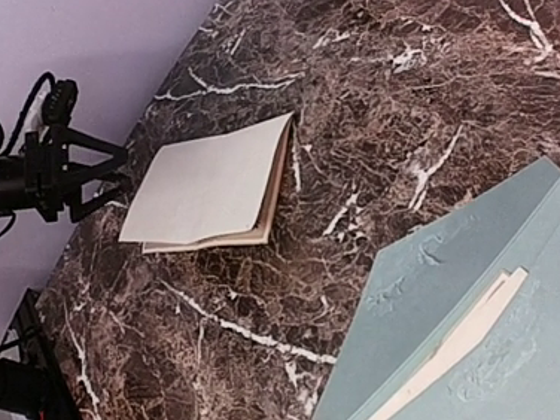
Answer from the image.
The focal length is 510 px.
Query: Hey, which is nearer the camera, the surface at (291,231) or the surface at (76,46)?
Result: surface at (291,231)
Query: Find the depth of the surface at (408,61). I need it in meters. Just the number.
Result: 0.398
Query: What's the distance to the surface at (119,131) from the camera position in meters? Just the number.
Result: 0.730
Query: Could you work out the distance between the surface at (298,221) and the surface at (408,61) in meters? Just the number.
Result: 0.159
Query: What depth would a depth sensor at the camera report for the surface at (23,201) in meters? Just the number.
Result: 0.458
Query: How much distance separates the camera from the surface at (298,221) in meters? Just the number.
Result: 0.406
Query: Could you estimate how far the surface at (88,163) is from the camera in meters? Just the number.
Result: 0.534
